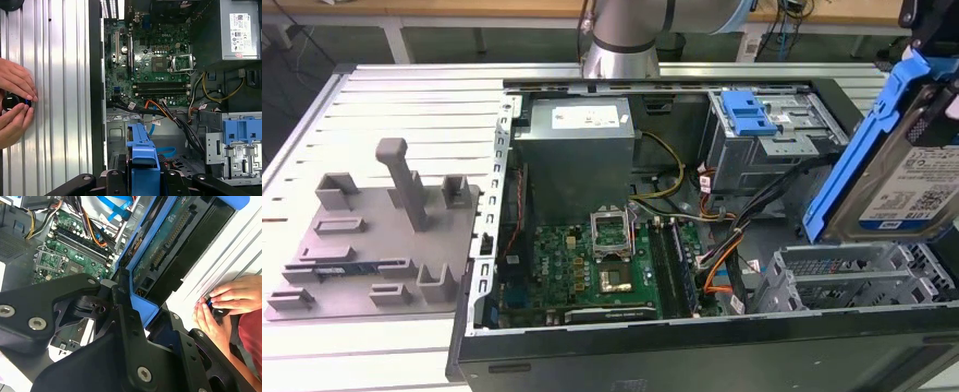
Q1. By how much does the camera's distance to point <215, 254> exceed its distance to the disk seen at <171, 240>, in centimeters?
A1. 34.5 cm

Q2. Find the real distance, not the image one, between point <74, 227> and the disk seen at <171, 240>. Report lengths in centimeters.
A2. 35.8 cm

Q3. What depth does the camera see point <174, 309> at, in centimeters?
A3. 54.1 cm

